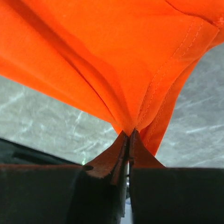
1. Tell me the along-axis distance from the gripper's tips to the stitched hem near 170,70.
around 0.047 m
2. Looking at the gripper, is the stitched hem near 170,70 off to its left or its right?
right
